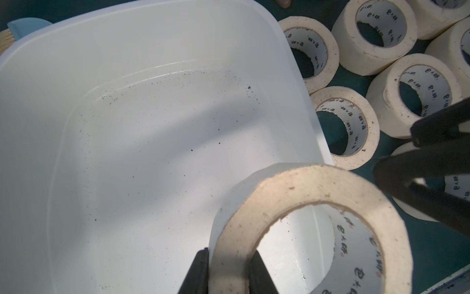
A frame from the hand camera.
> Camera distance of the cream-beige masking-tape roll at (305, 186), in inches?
About 3 in
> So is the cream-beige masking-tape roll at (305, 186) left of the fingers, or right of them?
Right
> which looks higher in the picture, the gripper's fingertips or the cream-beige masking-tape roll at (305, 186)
The cream-beige masking-tape roll at (305, 186)
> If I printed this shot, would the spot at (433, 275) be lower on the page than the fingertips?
Yes
